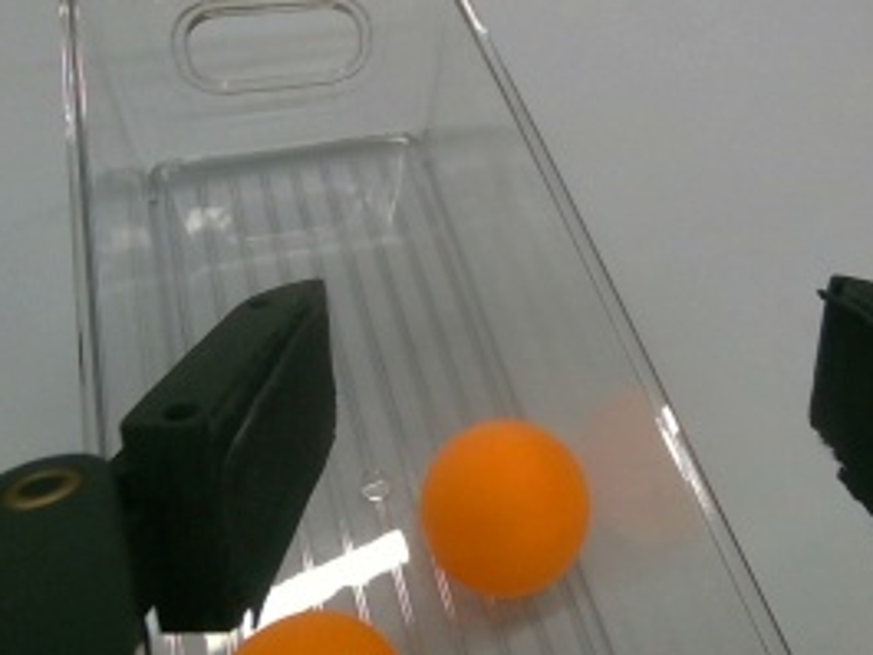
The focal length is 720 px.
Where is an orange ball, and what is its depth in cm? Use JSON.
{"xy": [505, 501], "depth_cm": 15.5}
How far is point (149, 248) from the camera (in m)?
0.217
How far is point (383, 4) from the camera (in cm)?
21.2
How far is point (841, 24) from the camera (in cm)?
35.0
